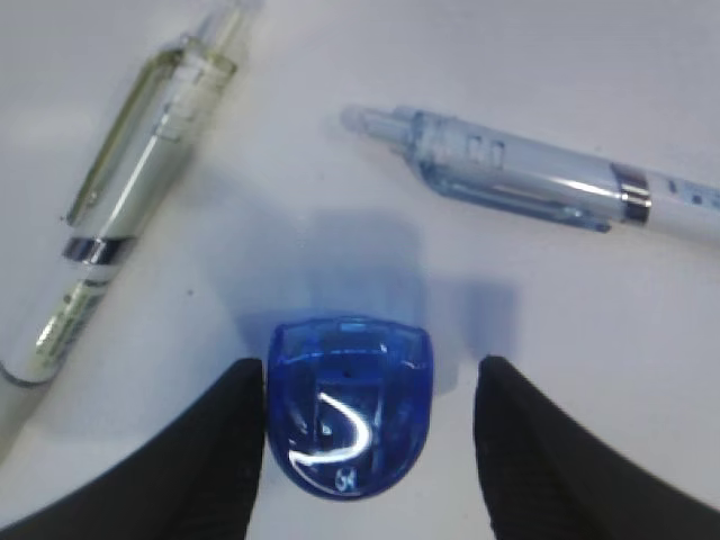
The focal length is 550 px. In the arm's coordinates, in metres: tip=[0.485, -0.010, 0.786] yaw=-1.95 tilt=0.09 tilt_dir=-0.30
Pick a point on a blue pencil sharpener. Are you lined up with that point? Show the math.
Blue pencil sharpener: at (348, 403)
Spot straight below the gripper: (371, 397)
Offset right in the picture ≈ -0.005 m
Offset up in the picture ≈ -0.001 m
Picture right, in the arm's axes = (cos(yaw), sin(yaw)) = (cos(-1.95), sin(-1.95)) = (-0.370, -0.929)
Picture up, in the arm's axes = (-sin(yaw), cos(yaw)) = (0.929, -0.370)
Move = offset right * picture right + offset up * picture up = -0.005 * (-0.370, -0.929) + (-0.001) * (0.929, -0.370) = (0.001, 0.005) m
Goal = tip + move = (0.485, -0.010) + (0.001, 0.005) = (0.486, -0.005) m
Distance to move = sqrt(0.001^2 + 0.005^2) = 0.005 m
Lined up (within 0.02 m)? 0.005 < 0.02, so yes
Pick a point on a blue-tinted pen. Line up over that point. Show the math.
Blue-tinted pen: at (530, 186)
Spot straight below the gripper: (371, 397)
Offset right in the picture ≈ 0.033 m
Offset up in the picture ≈ 0.045 m
Picture right, in the arm's axes = (cos(yaw), sin(yaw)) = (cos(-1.95), sin(-1.95)) = (-0.370, -0.929)
Picture up, in the arm's axes = (-sin(yaw), cos(yaw)) = (0.929, -0.370)
Move = offset right * picture right + offset up * picture up = 0.033 * (-0.370, -0.929) + 0.045 * (0.929, -0.370) = (0.030, -0.047) m
Goal = tip + move = (0.485, -0.010) + (0.030, -0.047) = (0.515, -0.057) m
Distance to move = sqrt(0.030^2 + (-0.047)^2) = 0.056 m
Lined up before moving (within 0.02 m)? 0.056 >= 0.02, so no
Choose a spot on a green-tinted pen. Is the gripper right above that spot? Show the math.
Green-tinted pen: at (123, 192)
Spot straight below the gripper: (371, 397)
Offset right in the picture ≈ -0.051 m
Offset up in the picture ≈ 0.043 m
Picture right, in the arm's axes = (cos(yaw), sin(yaw)) = (cos(-1.95), sin(-1.95)) = (-0.370, -0.929)
Picture up, in the arm's axes = (-sin(yaw), cos(yaw)) = (0.929, -0.370)
Move = offset right * picture right + offset up * picture up = -0.051 * (-0.370, -0.929) + 0.043 * (0.929, -0.370) = (0.059, 0.031) m
Goal = tip + move = (0.485, -0.010) + (0.059, 0.031) = (0.544, 0.021) m
Distance to move = sqrt(0.059^2 + 0.031^2) = 0.067 m
Lined up (within 0.02 m)? 0.067 >= 0.02, so no
